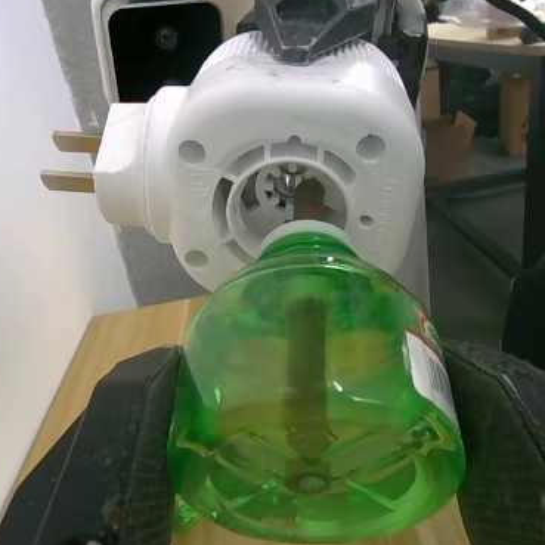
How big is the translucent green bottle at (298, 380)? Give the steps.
Actual span: about 5.5 cm
Endpoints: (268, 240), (334, 541)
Apparent span = sqrt((334 - 268)^2 + (541 - 240)^2) = 308 px
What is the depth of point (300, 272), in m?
0.091
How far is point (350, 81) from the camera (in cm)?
11.0
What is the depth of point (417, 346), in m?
0.082
